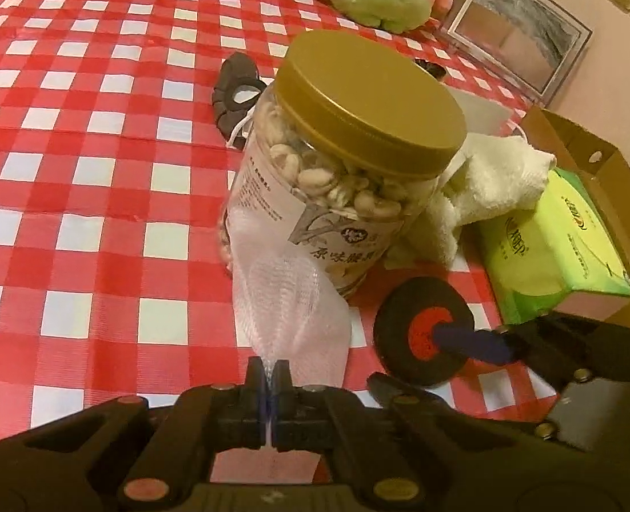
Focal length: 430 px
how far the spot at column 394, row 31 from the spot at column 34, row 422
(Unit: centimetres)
I'd say 63.4 centimetres.
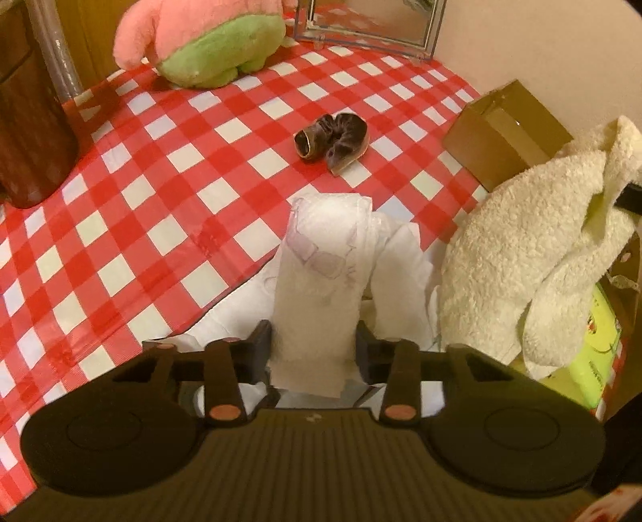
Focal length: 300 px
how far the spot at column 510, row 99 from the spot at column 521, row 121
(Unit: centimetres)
I'd say 4.0 centimetres.
